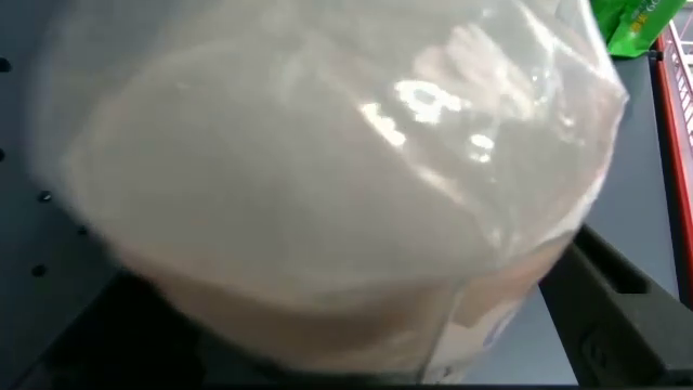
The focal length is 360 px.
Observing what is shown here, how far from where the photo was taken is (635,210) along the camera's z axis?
0.228m

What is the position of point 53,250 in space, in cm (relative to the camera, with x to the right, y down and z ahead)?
(-14.2, 2.4, 17.2)

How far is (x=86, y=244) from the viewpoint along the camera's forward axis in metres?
0.179

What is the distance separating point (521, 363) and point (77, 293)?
22.0 cm

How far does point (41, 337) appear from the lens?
0.160 m

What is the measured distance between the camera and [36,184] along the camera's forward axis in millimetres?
183

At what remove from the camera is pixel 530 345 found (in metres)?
0.184

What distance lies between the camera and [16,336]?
157 mm

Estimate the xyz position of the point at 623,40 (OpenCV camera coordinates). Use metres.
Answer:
(0.262, -0.152, 0.330)

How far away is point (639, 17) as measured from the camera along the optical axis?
12.74 inches

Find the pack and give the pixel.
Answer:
(324, 185)

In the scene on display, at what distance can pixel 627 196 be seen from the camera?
0.234 metres
